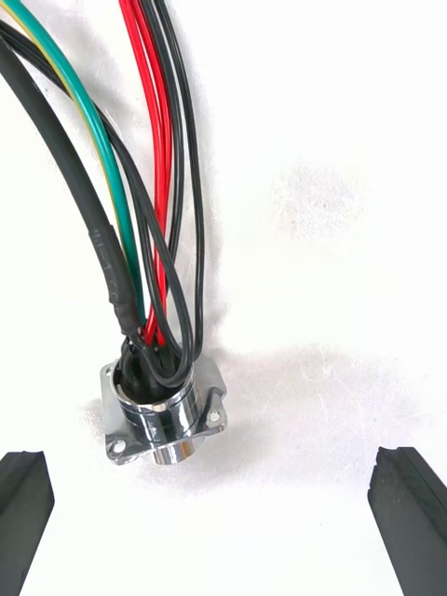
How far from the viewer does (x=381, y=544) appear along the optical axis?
164 millimetres

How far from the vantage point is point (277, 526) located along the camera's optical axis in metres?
0.149

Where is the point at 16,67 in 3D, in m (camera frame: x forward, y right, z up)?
(0.067, -0.038, 0.042)

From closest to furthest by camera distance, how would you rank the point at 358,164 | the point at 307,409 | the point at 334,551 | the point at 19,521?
the point at 19,521, the point at 358,164, the point at 307,409, the point at 334,551

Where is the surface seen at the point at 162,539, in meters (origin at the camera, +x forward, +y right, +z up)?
(0.142, -0.023, -0.096)

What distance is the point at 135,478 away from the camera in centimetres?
13.0

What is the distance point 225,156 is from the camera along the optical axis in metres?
0.097

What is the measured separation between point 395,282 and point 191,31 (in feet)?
0.302

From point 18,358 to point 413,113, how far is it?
0.438ft

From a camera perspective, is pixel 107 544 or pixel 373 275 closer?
pixel 373 275

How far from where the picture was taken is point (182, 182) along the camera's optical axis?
0.091 metres

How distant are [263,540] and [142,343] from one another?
0.121m

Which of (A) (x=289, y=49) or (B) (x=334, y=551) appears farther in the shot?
(B) (x=334, y=551)

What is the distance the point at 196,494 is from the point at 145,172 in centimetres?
11.6

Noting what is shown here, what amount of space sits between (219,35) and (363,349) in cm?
10.3

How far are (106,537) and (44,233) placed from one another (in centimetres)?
11.6

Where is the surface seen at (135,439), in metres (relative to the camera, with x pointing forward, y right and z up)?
(0.092, -0.021, -0.036)

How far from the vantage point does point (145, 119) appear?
3.60 inches

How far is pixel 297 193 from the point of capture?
103 millimetres

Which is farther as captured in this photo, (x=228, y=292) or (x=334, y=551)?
(x=334, y=551)

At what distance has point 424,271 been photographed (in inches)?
4.65

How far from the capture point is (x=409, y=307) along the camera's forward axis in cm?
12.2

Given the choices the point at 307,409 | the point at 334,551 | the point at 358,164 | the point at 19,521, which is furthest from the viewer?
the point at 334,551
